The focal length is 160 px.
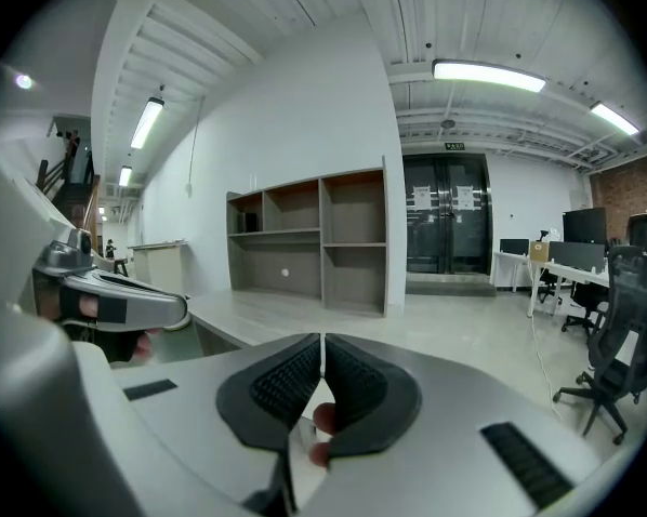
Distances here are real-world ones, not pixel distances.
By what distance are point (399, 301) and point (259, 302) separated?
25.25 inches

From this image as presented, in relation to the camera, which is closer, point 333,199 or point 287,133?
point 333,199

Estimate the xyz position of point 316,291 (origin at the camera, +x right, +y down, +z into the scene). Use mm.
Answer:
(-35, 167, 815)

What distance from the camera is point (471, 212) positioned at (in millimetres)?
2335

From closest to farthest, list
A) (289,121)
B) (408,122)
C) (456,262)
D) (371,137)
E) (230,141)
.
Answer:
(371,137)
(289,121)
(230,141)
(408,122)
(456,262)

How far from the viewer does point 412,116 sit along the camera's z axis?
159.8 centimetres

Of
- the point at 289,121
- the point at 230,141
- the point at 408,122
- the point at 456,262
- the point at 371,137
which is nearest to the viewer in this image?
the point at 371,137

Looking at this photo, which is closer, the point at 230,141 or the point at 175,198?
the point at 230,141

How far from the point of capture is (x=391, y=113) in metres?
0.566

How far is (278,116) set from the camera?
80.4cm

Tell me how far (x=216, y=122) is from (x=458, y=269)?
13.518 ft

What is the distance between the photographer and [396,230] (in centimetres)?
63.4

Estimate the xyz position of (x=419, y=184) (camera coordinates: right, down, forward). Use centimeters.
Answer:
(183.8, -141.7, 270.1)

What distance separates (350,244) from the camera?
58.6 centimetres

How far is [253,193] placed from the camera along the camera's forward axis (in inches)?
29.52

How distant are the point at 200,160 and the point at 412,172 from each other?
3364 mm

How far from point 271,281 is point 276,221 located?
0.358m

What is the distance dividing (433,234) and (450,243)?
15.04 inches

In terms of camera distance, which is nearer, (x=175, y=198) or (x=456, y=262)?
(x=175, y=198)

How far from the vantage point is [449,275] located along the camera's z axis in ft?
8.355

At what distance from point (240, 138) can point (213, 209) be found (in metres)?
0.585

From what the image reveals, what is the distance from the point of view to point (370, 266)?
0.691 meters

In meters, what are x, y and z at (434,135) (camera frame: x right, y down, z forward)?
(1.828, -2.016, 1.980)
